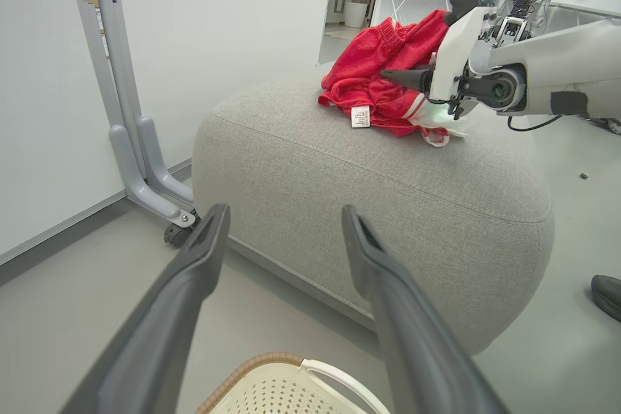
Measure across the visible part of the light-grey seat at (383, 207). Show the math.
True size: about 56.5 cm
Edge pixels: (193, 151), (550, 256)
Apparent size = sqrt((550 - 193)^2 + (256 - 151)^2) = 372 px
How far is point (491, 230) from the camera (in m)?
0.331
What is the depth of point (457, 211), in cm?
34.4
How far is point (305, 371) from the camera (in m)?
0.377
